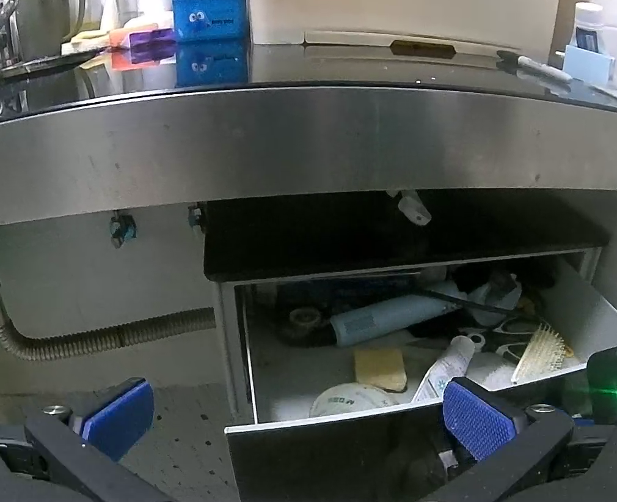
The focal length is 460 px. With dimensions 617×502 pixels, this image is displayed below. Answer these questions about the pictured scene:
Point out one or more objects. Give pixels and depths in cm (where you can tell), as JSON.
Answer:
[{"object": "round white tin", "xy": [350, 399]}, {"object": "blue box", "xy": [208, 11], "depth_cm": 51.0}, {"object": "steel counter", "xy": [252, 142], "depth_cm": 27.8}, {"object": "drawer", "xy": [423, 356], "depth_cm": 48.2}]

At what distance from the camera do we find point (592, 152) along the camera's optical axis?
324 millimetres

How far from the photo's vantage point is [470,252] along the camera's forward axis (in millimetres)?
443

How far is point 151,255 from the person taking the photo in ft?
2.832

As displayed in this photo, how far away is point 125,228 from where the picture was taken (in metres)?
0.813

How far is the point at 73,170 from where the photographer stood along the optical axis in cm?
26.4

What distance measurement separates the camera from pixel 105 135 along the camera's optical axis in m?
0.257

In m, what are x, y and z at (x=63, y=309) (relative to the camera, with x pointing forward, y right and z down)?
(0.879, -0.531, 0.123)

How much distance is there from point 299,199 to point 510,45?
335 mm

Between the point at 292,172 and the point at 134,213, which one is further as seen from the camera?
the point at 134,213

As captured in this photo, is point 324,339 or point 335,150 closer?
point 335,150

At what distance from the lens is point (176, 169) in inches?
10.94

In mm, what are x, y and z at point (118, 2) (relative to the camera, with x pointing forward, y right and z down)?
(623, -310, -414)

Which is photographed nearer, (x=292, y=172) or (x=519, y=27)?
(x=292, y=172)

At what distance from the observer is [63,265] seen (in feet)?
2.728

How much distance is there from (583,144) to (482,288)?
231 millimetres

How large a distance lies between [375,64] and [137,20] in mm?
442

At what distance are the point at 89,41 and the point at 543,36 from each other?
648mm
